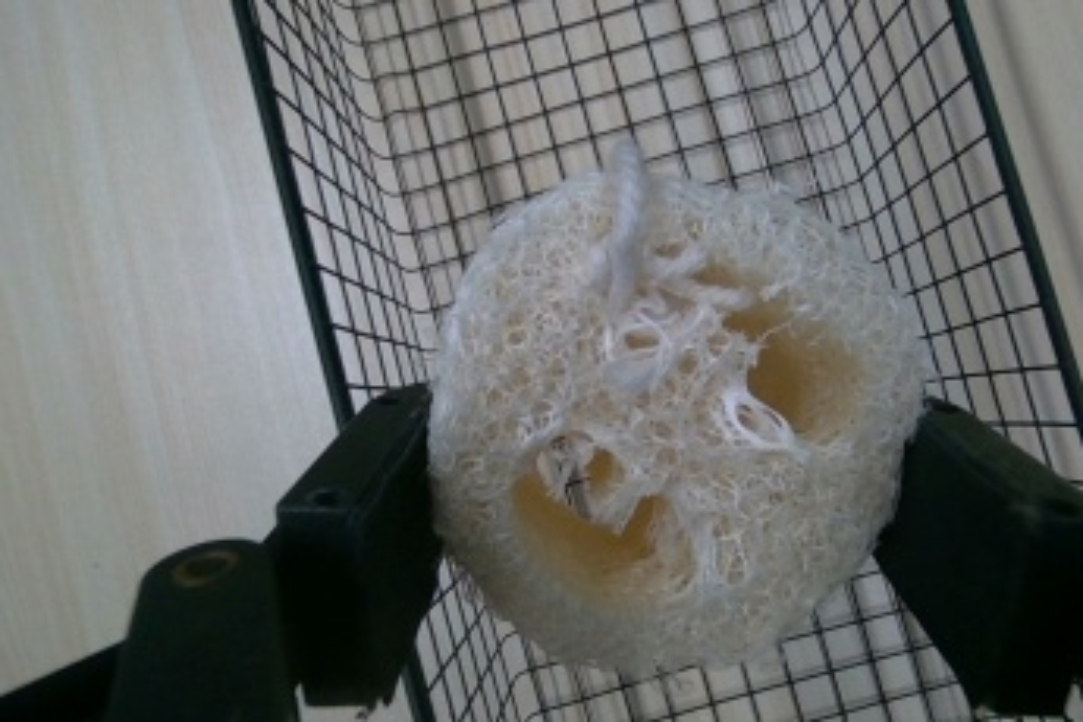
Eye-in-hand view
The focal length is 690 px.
**Question:** From this photo, how wide is the pale round loofah sponge?
**Answer:** Looks like 0.052 metres.

**Question:** If I'm looking through this camera, how far away is the pale round loofah sponge?
**Answer:** Maybe 0.069 metres.

